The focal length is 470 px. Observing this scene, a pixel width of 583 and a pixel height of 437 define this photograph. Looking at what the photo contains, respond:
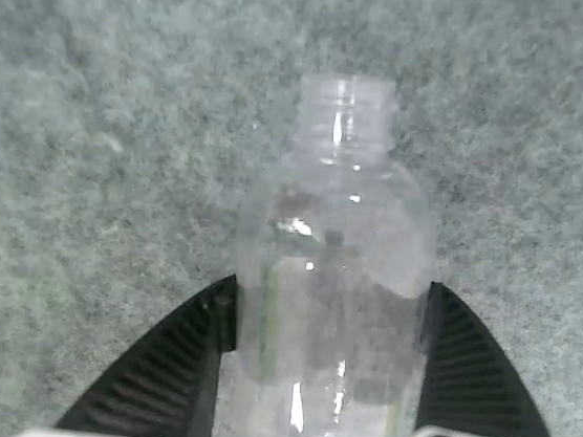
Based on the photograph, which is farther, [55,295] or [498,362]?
[55,295]

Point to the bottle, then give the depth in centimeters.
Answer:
[341,206], 11.6 centimeters

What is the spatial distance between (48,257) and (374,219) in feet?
0.274

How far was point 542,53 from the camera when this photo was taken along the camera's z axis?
113 millimetres

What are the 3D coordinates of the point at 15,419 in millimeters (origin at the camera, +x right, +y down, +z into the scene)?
(-80, 59, 138)

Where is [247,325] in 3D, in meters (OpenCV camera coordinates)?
(-0.012, 0.029, 0.127)

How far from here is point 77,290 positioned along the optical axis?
126mm

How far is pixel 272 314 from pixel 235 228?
0.082 ft

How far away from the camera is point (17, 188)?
0.378ft

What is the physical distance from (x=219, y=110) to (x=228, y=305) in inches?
1.88

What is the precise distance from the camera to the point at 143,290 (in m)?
0.127

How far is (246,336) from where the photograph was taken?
128 mm

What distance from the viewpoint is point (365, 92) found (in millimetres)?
111

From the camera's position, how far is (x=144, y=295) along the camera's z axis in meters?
0.128

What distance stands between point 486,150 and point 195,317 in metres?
0.084

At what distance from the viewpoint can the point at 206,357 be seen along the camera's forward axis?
101mm
